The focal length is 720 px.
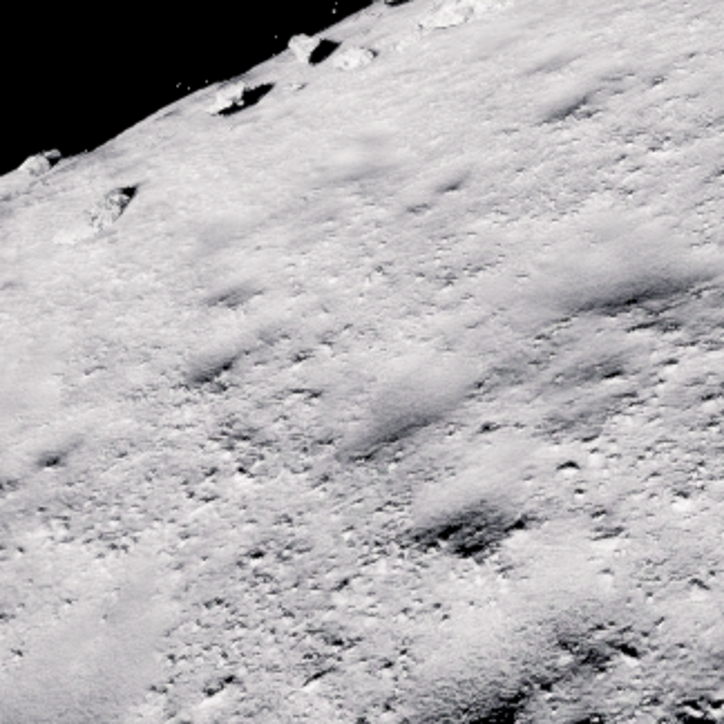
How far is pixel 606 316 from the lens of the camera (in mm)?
4359

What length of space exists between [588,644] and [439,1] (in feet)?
35.5

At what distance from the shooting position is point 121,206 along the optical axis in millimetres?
10167

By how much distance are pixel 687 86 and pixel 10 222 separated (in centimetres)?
986

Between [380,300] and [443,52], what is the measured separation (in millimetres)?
4883

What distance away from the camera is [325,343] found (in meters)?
5.85

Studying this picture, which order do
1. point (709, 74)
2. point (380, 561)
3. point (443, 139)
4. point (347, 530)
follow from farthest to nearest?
1. point (443, 139)
2. point (709, 74)
3. point (347, 530)
4. point (380, 561)

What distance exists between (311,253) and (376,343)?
1.85 m

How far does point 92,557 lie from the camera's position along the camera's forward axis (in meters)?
5.12

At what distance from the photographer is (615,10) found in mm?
7833

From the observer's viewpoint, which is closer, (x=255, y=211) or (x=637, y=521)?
(x=637, y=521)

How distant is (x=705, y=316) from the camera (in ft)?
12.6

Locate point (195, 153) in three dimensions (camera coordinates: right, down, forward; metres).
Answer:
(-2.17, -2.86, 10.73)

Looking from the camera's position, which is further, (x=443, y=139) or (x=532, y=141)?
(x=443, y=139)

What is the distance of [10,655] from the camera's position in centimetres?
475

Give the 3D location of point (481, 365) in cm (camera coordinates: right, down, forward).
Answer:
(82, 3, 468)

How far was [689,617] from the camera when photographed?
250 centimetres

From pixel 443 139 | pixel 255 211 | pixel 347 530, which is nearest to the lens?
pixel 347 530

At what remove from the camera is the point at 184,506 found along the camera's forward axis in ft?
16.9

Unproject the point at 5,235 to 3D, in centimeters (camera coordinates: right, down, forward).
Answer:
(-490, -175, 1148)

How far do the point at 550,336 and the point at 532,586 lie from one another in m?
1.94

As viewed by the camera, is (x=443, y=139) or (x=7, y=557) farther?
(x=443, y=139)

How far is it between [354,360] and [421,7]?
8122 mm
